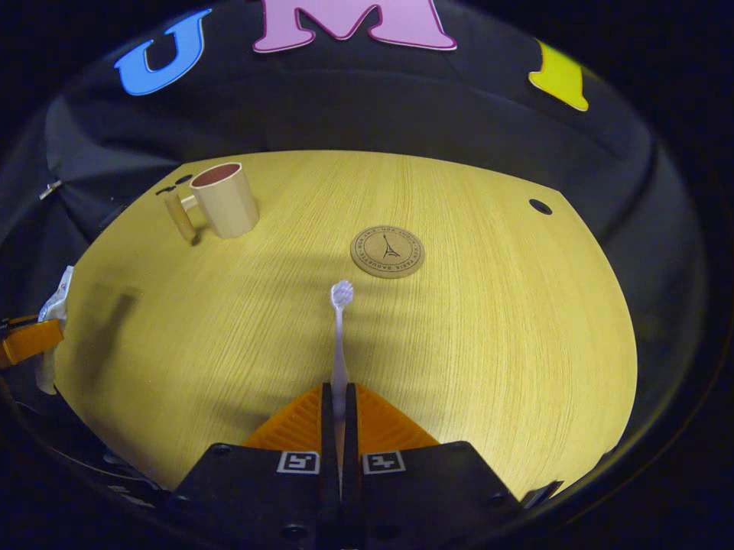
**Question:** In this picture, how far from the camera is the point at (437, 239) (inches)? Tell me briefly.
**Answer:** Roughly 13.2 inches.

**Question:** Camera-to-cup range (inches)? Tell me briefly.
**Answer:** Roughly 10.6 inches.

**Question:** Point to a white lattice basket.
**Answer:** I'd need a view that shows the white lattice basket, and this one doesn't.

